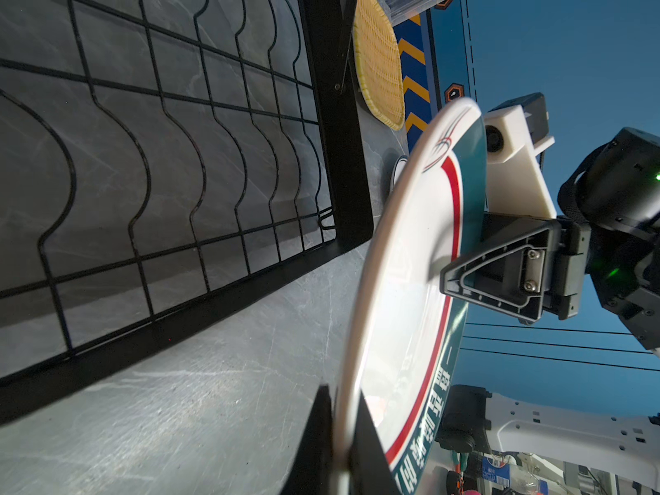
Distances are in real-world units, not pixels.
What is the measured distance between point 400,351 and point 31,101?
8.79 inches

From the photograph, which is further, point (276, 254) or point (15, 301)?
point (276, 254)

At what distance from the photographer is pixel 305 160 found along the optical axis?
0.318 meters

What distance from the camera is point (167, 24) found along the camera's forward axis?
0.195 m

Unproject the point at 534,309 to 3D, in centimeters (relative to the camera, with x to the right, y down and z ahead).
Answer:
(14.5, 4.1, 19.0)

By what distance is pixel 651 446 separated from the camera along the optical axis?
1.062 feet

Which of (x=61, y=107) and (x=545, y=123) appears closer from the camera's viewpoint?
(x=61, y=107)

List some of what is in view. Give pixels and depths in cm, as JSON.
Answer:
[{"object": "yellow woven tray", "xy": [378, 64], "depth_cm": 50.8}]

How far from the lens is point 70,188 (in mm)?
153

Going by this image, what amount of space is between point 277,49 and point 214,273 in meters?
0.224

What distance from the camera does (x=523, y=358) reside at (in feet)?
2.221

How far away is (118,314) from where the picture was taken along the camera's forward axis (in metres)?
0.169

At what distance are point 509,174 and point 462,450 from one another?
43.0 cm

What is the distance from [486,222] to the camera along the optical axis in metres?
0.218

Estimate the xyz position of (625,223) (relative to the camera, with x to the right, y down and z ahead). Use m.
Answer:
(0.230, -0.017, 0.205)

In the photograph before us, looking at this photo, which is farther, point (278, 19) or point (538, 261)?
point (278, 19)

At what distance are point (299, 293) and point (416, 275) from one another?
17.4 centimetres

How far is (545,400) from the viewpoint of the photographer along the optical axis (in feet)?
2.188
